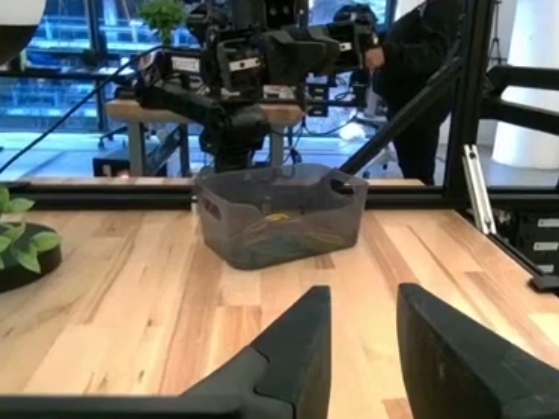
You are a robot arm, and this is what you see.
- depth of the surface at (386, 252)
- 0.616m.
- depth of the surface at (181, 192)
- 0.813m.
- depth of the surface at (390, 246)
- 0.638m.
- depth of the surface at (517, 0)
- 3.432m.
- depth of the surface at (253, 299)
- 0.506m.
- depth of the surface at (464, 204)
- 0.769m.
